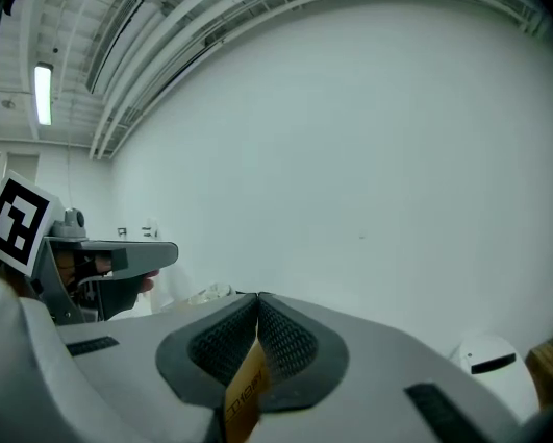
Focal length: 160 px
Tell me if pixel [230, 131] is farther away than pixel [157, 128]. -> no
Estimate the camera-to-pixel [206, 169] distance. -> 38.0 in
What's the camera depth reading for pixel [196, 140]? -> 39.5 in
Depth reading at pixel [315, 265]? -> 28.2 in
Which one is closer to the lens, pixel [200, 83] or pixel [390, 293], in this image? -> pixel [390, 293]
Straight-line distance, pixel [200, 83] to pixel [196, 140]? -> 23.2 in
